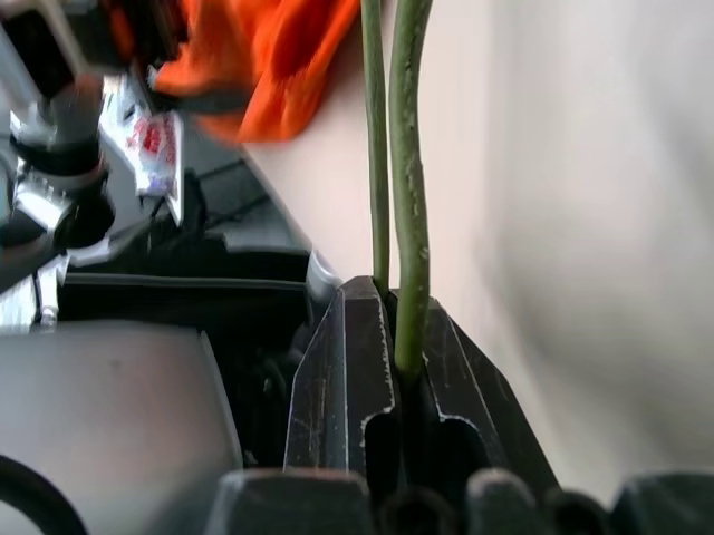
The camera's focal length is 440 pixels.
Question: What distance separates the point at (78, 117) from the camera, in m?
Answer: 0.321m

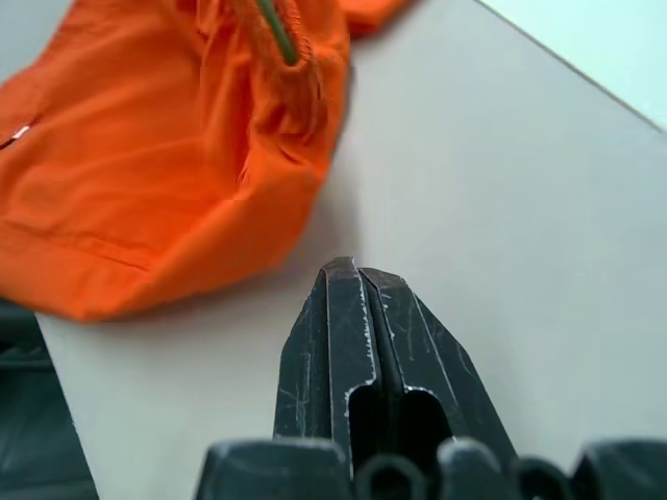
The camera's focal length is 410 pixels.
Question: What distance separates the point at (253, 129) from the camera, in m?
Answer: 0.177m

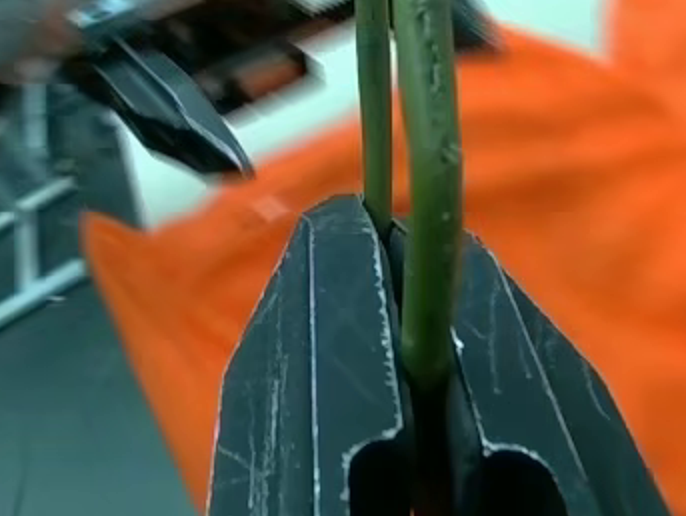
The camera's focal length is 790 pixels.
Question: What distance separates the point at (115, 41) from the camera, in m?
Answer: 0.218m

